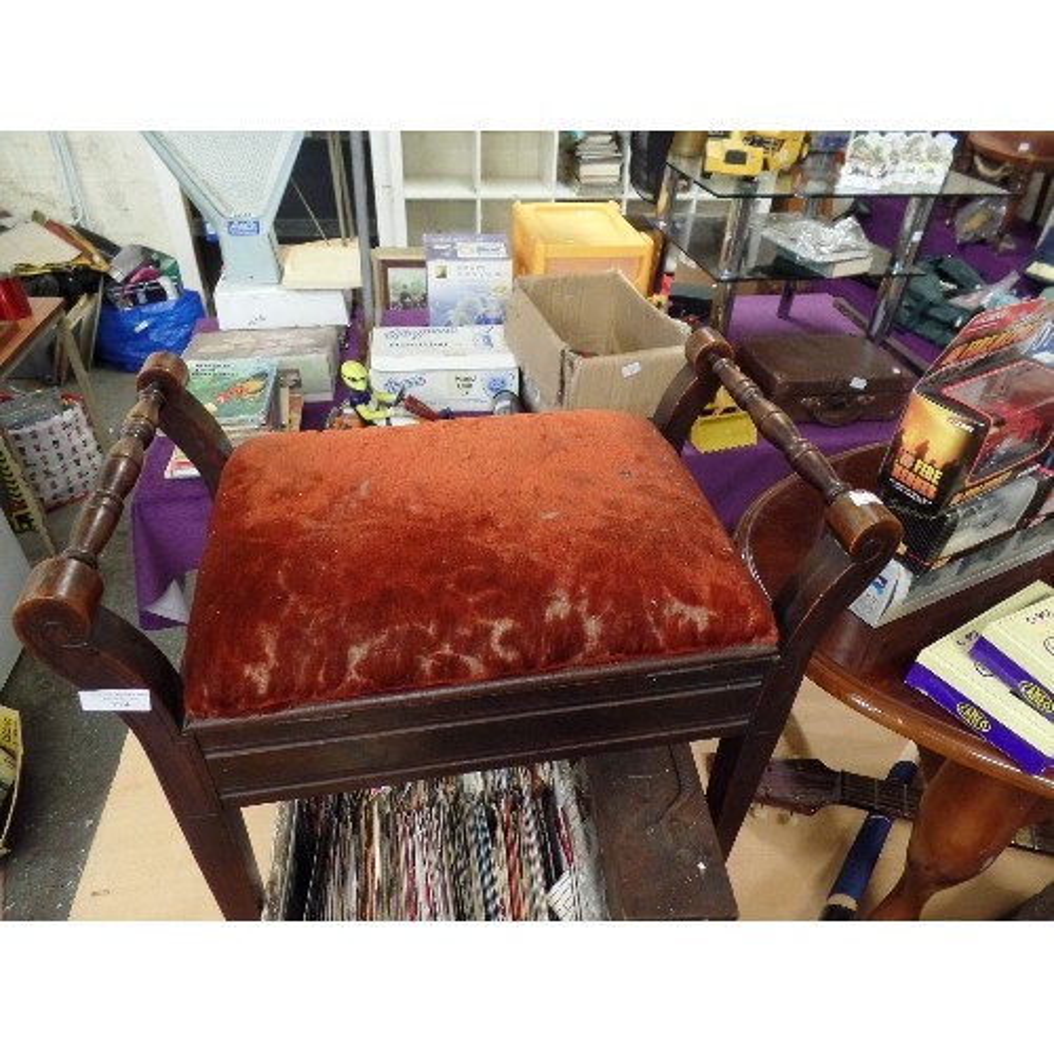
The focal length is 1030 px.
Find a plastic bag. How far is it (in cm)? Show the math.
Pixel: (146, 329)
Endpoints: (95, 348), (203, 308)
Apparent size = sqrt((203 - 95)^2 + (348 - 308)^2) = 115 px
Physical size: about 41.0 cm
Distance from the camera = focal length * physical size / apparent size = 1030 * 41.0 / 115 = 367.2 cm
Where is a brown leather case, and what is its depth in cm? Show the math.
Pixel: (827, 378)
Endpoints: (736, 359), (909, 391)
Apparent size = sqrt((909 - 736)^2 + (391 - 359)^2) = 176 px
Physical size: about 37.4 cm
Distance from the camera = focal length * physical size / apparent size = 1030 * 37.4 / 176 = 218.9 cm
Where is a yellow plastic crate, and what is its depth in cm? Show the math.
Pixel: (578, 241)
Endpoints: (513, 230), (652, 254)
Apparent size = sqrt((652 - 513)^2 + (254 - 230)^2) = 141 px
Physical size: about 33.1 cm
Distance from the camera = focal length * physical size / apparent size = 1030 * 33.1 / 141 = 241.8 cm
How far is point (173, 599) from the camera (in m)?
2.030
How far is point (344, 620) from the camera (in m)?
1.248
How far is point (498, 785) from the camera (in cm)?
159.8
